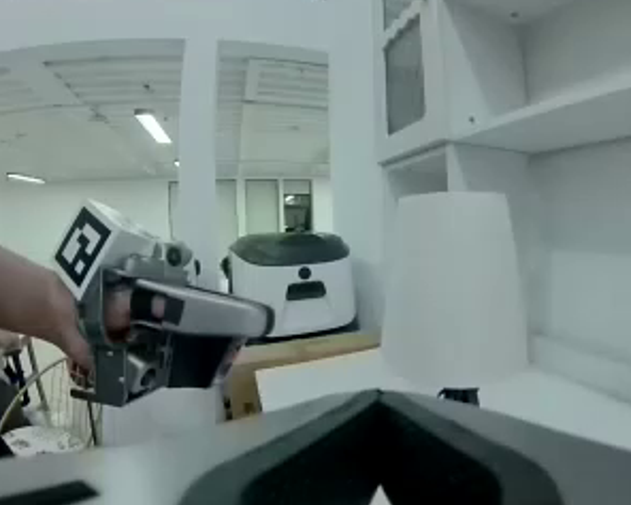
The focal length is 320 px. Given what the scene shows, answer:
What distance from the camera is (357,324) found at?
61.40 inches

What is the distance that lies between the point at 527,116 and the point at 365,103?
4.186 ft

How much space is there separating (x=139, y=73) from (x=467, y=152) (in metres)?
3.25

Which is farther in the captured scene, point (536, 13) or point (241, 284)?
point (241, 284)

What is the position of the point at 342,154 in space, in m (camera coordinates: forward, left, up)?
(1.863, -0.145, 0.581)

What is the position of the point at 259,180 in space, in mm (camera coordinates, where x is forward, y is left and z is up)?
(4161, 740, 919)

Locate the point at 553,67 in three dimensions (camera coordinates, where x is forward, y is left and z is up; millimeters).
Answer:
(495, -483, 400)

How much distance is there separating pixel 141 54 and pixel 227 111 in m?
1.44

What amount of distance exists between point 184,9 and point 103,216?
2.40 meters

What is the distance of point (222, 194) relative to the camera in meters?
4.23

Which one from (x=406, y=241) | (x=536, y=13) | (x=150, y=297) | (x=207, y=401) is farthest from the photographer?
(x=207, y=401)

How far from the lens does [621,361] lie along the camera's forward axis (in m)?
0.41

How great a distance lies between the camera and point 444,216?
256 millimetres

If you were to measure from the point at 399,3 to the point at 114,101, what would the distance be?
11.956ft

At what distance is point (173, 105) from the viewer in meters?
3.45

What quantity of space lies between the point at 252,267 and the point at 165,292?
1.06 meters

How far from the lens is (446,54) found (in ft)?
1.70

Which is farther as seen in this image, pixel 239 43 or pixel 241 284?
pixel 239 43

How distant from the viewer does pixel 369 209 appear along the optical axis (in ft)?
4.94

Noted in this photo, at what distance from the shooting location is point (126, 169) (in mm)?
4472

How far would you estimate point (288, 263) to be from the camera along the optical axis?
128.5cm

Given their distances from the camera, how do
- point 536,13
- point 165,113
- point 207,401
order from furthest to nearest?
1. point 165,113
2. point 207,401
3. point 536,13

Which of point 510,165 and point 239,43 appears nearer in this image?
point 510,165
